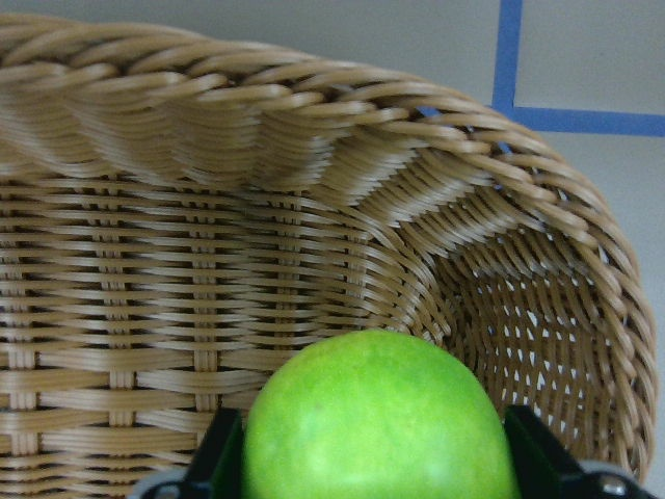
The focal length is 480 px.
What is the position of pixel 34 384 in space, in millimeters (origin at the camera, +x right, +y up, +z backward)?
(-112, -50, -180)

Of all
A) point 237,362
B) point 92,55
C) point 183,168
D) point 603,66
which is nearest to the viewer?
point 92,55

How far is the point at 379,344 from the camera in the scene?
0.156 metres

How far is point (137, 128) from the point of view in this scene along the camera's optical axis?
14.2 cm

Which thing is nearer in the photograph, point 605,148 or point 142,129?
point 142,129

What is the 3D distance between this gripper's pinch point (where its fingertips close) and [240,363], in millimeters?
62

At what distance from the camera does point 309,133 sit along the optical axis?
0.142 meters

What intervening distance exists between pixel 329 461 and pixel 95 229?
4.55 inches

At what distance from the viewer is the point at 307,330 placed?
0.198 meters

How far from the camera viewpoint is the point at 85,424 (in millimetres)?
188

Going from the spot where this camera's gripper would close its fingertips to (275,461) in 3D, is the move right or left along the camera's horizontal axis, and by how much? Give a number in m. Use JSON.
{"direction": "left", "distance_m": 0.029}

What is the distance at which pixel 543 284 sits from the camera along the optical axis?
179mm

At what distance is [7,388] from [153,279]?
6.7 centimetres

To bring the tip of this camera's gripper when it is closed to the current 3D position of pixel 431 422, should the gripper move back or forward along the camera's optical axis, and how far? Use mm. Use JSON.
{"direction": "back", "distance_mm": 25}

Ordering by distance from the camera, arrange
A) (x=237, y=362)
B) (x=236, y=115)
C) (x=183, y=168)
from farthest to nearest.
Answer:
(x=237, y=362)
(x=183, y=168)
(x=236, y=115)

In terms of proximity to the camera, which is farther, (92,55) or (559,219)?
(559,219)

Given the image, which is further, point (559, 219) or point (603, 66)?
point (603, 66)

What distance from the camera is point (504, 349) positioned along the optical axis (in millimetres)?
206

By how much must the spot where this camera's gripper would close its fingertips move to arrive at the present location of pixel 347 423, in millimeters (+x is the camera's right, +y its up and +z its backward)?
(-8, 9, 24)

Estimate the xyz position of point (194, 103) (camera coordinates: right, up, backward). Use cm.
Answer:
(-3.6, 3.8, -12.6)

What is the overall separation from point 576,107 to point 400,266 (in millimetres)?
108

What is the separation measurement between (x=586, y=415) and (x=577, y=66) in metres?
0.148

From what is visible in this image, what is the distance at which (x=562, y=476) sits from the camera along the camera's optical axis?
0.362 ft

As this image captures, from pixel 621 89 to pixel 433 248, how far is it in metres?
0.117

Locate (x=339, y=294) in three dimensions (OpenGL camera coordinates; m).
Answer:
(0.002, -0.019, -0.199)

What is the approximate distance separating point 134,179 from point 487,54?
15.3 centimetres

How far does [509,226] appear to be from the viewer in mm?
165
